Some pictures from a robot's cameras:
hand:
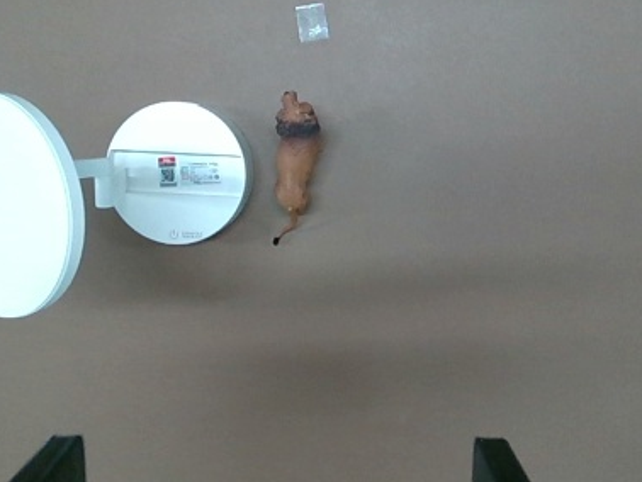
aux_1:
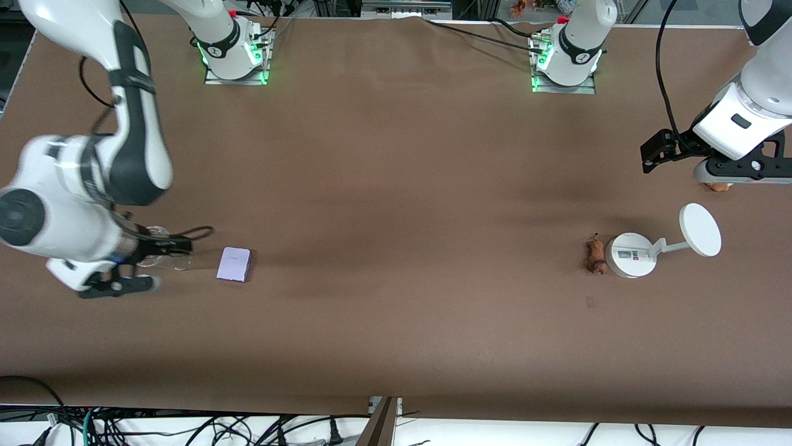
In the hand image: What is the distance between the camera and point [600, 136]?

53.9 cm

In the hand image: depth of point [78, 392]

61.4 cm

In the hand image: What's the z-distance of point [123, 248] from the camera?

58.8 cm

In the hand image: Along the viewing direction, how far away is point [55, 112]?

57.1 cm

